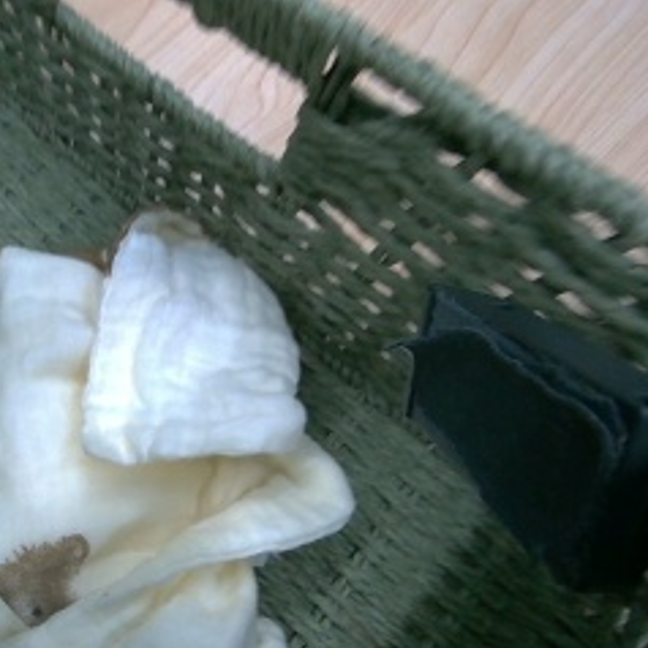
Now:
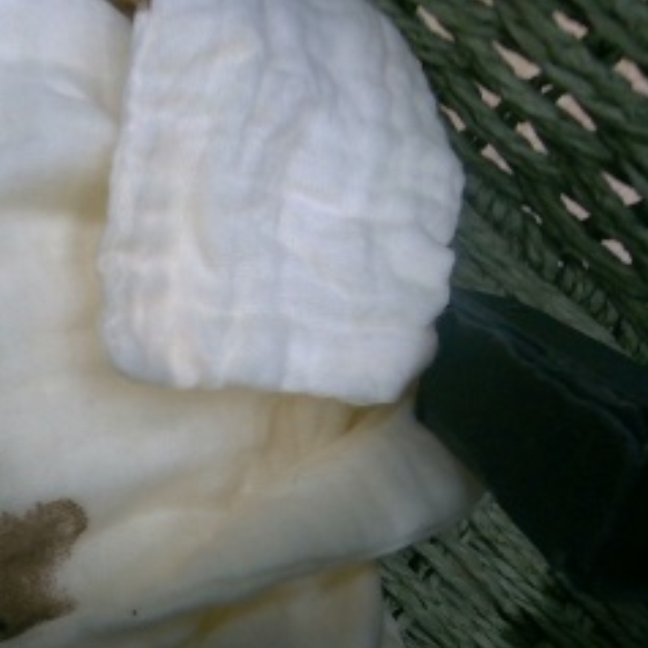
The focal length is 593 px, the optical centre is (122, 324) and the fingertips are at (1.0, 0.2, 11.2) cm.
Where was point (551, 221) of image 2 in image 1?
[374, 378]
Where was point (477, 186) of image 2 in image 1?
[330, 358]
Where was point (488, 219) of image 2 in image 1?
[341, 377]
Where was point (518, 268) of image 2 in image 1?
[363, 408]
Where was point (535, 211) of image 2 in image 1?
[366, 371]
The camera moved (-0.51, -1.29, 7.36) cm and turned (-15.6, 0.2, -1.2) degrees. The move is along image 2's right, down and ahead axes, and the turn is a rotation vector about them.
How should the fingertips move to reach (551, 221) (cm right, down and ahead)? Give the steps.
Match in image 1: (374, 378)
Lens distortion: small
Corrected for the turn = (374, 378) rotated by (15.6, -0.2, 1.2) degrees = (375, 221)
Disparity in x = 375 − 551 = -176 px
Pixels from centre = 375 − 122 = 253 px
Depth = (focal length × move right − pixels from centre × move ahead) / disparity = (593 × (-0.51) − 253 × 7.36) / (-176) = (-302.43 − 1862.08) / (-176) = -2164.51 / (-176) = 12.3 cm
Right of the camera = (x − centre x) × depth / focal length = (551 − 122) × 12.3 / 593 = 8.9 cm
Down from the camera = (y − centre y) × depth / focal length = (221 − 324) × 12.3 / 593 = -2.1 cm
From the fingertips = (right, down, depth) − fingertips = (8.9, -2.1, 12.3) − (1.0, 0.2, 11.2) = (7.9, -2.3, 1.1) cm
If I closed now, would that point be between the fingertips? no
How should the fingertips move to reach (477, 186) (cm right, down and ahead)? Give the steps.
Match in image 1: (330, 358)
Lens distortion: small
Corrected for the turn = (330, 358) rotated by (15.6, -0.2, 1.2) degrees = (333, 199)
Disparity in x = 333 − 477 = -144 px
Pixels from centre = 333 − 122 = 211 px
Depth = (focal length × move right − pixels from centre × move ahead) / disparity = (593 × (-0.51) − 211 × 7.36) / (-144) = (-302.43 − 1552.96) / (-144) = -1855.39 / (-144) = 12.9 cm
Right of the camera = (x − centre x) × depth / focal length = (477 − 122) × 12.9 / 593 = 7.7 cm
Down from the camera = (y − centre y) × depth / focal length = (186 − 324) × 12.9 / 593 = -3.0 cm
From the fingertips = (right, down, depth) − fingertips = (7.7, -3.0, 12.9) − (1.0, 0.2, 11.2) = (6.7, -3.2, 1.7) cm
If I closed now, would that point be between the fingertips? no
